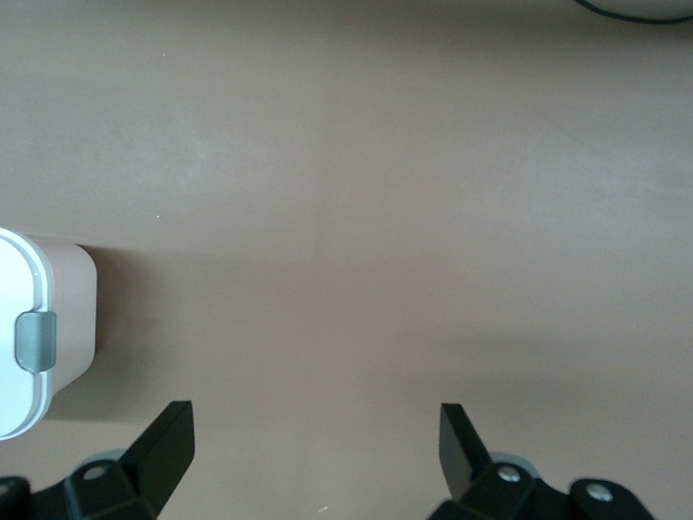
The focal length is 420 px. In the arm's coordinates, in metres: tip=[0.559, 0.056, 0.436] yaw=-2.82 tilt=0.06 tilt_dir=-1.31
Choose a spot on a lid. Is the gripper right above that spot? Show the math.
Lid: pixel (27, 319)
Going straight down, the gripper lands at: (337, 286)
Error right in the image: about -0.329 m
Error up in the image: about -0.014 m
Image right, in the arm's axes = (cos(yaw), sin(yaw)) = (cos(-2.82), sin(-2.82)) = (-0.949, -0.316)
Image up, in the arm's axes = (-sin(yaw), cos(yaw)) = (0.316, -0.949)
Move = error right * image right + error up * image up = -0.329 * (-0.949, -0.316) + (-0.014) * (0.316, -0.949) = (0.308, 0.117) m
New position = tip + move = (0.559, 0.056) + (0.308, 0.117) = (0.867, 0.173) m
Distance to move = sqrt(0.308^2 + 0.117^2) = 0.329 m
Lined up (within 0.02 m)? 0.329 >= 0.02, so no
